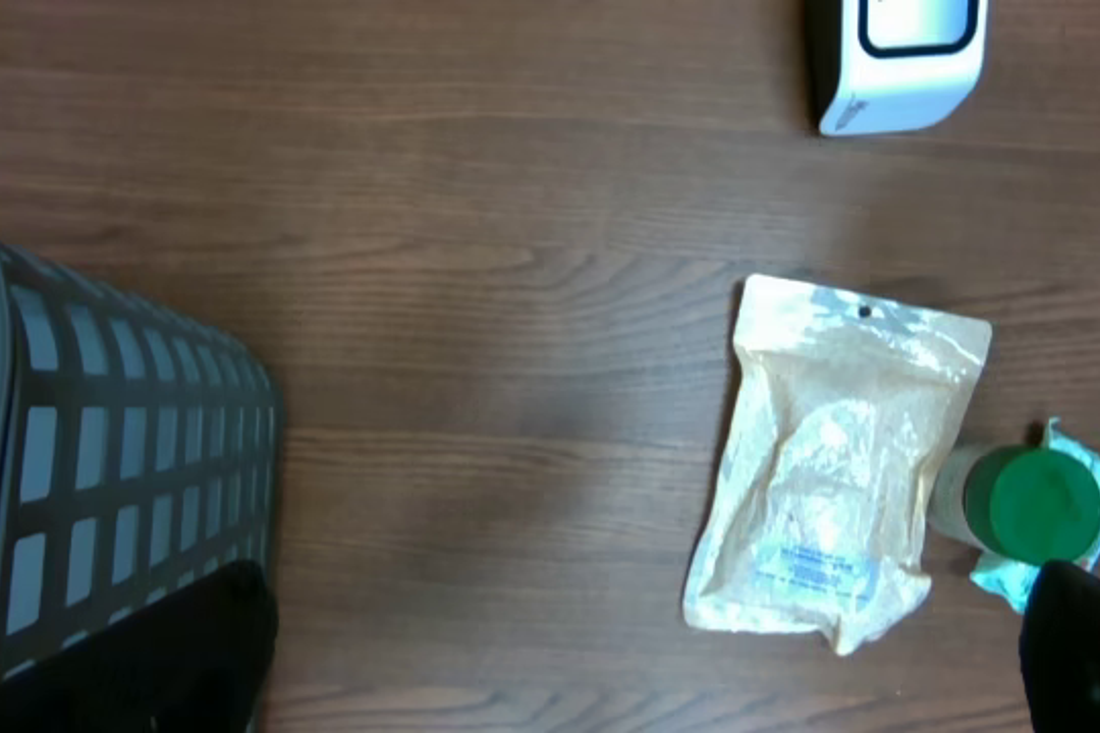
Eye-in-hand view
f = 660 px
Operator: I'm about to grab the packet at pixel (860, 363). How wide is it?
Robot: roughly 13.1 cm
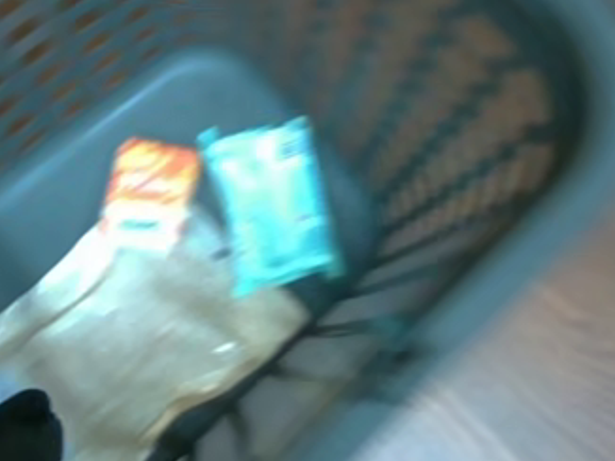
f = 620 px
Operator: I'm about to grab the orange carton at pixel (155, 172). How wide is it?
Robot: roughly 5.8 cm
